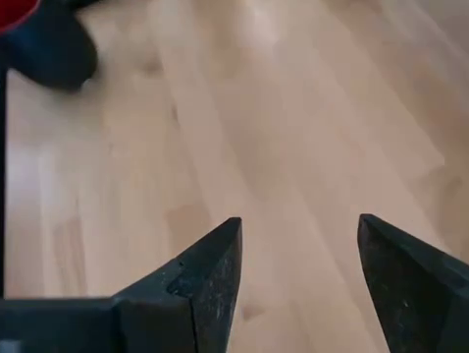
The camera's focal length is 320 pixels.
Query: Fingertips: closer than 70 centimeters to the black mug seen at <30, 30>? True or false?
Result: true
